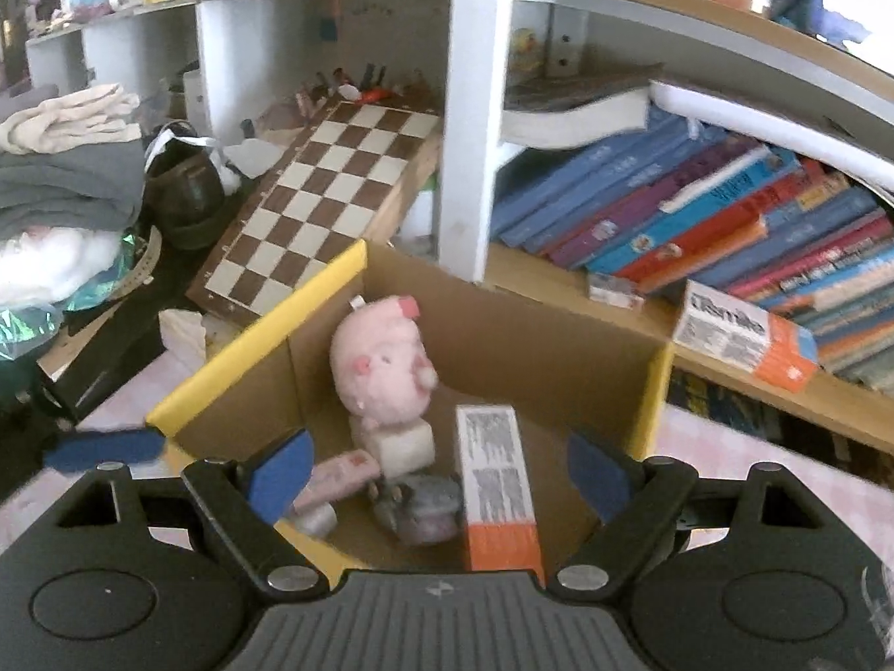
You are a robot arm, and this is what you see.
Operator: What's the pink plush pig @ 385,377's width? Use cm. Answer in JSON.
Robot: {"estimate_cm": 6.3}
Operator: Estimate the camera's range to the pink plush pig @ 385,377. Use cm. Answer in JSON.
Robot: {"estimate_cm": 31.1}
